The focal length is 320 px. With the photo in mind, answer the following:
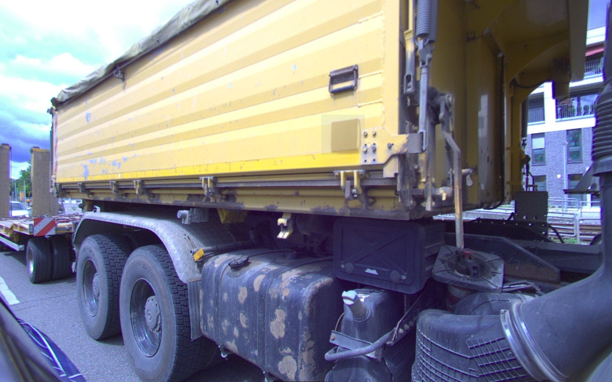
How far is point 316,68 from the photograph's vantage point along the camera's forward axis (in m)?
1.35

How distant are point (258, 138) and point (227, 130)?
0.21 meters

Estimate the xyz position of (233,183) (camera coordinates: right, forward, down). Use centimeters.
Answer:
(-34, 159, -3)

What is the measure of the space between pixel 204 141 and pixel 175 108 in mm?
293

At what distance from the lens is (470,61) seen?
125 cm

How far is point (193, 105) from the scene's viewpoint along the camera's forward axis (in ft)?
5.33

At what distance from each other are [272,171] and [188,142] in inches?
20.5

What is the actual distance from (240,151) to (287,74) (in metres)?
0.63

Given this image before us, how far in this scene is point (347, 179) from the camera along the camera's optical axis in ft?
4.36

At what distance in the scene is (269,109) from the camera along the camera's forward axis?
1.84 meters

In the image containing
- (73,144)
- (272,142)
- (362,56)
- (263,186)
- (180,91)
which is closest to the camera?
(362,56)

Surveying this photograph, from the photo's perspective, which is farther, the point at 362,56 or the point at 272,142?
the point at 272,142

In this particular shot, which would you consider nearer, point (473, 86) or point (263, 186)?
point (473, 86)

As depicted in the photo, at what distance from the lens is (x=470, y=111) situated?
1227mm

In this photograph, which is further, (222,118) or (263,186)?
(222,118)

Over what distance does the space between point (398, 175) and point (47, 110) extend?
481 cm

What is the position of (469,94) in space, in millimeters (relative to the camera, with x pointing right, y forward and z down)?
(646, 1222, -357)

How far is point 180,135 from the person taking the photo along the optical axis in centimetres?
174

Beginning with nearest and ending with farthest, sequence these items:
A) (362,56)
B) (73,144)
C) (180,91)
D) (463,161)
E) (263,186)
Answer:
1. (463,161)
2. (362,56)
3. (263,186)
4. (180,91)
5. (73,144)

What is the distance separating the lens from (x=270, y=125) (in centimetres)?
187

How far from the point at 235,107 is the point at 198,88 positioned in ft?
1.14

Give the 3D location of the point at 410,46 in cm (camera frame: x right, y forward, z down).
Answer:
(36, 106, -46)

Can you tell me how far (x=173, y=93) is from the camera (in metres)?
1.89
